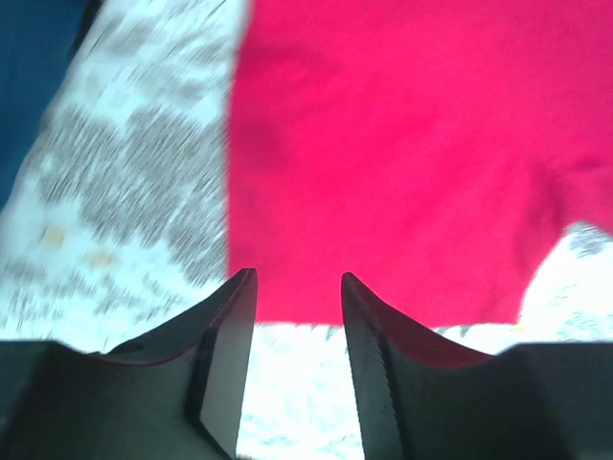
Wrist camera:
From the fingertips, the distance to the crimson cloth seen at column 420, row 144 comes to 10.8 cm.
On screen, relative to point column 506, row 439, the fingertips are higher.
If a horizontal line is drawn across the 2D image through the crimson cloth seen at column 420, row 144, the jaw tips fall below it.
